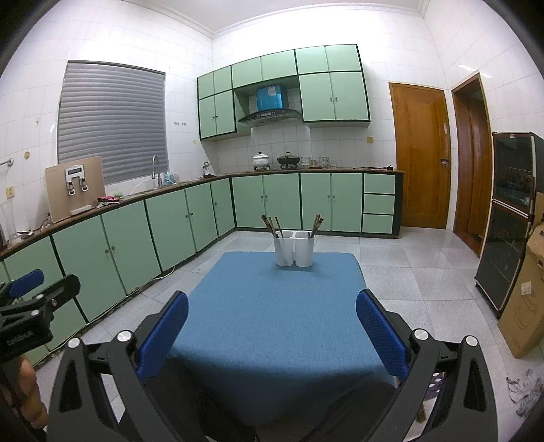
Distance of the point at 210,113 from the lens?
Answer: 2.60 metres
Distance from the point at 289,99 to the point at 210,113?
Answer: 1.16 metres
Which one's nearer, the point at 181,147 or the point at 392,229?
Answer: the point at 392,229
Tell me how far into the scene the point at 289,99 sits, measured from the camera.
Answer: 2.56 metres
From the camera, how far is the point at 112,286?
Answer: 1.22 metres
